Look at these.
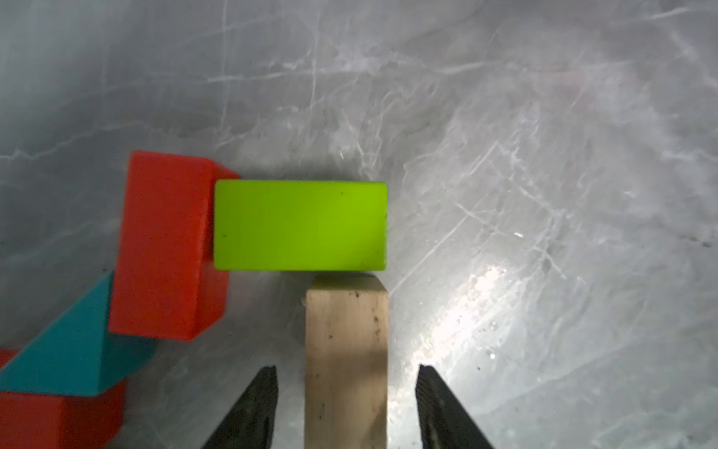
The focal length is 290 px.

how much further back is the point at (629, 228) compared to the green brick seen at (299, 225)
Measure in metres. 0.034
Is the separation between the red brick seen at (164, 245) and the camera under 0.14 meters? Yes
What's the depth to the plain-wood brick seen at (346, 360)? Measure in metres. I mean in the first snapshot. 0.091
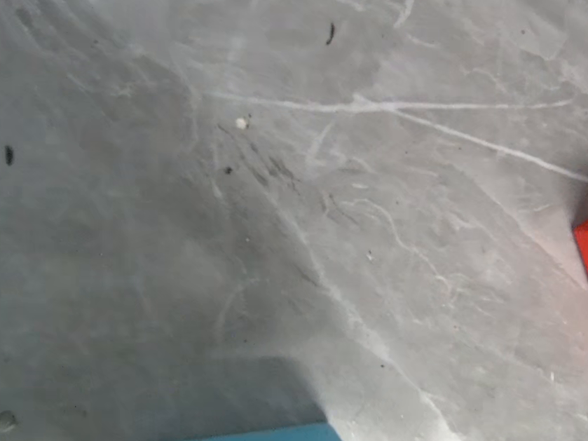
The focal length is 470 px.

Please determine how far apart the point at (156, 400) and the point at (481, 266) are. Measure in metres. 0.105
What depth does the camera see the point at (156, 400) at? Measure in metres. 0.131
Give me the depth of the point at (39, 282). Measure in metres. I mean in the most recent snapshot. 0.127
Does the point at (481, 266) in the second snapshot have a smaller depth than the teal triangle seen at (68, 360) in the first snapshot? No
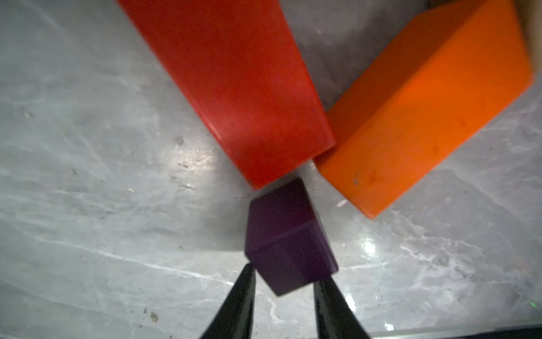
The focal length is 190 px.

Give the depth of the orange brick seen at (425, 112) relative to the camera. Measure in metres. 0.057
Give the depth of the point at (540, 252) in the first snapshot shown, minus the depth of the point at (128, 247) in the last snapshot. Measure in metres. 0.033
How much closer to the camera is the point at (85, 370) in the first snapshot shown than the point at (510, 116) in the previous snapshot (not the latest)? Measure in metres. 0.054
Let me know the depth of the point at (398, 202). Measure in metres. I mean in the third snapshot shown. 0.106
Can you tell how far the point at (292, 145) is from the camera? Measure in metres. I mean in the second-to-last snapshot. 0.138
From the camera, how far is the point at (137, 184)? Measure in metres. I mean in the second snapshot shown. 0.131
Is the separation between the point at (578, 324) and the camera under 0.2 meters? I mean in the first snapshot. Yes
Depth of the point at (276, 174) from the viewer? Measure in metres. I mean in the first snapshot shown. 0.127
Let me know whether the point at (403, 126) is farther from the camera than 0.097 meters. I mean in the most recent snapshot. No
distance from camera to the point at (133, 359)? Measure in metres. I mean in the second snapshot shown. 0.130
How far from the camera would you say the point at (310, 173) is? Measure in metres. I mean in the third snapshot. 0.092
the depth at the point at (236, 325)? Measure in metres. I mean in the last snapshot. 0.073
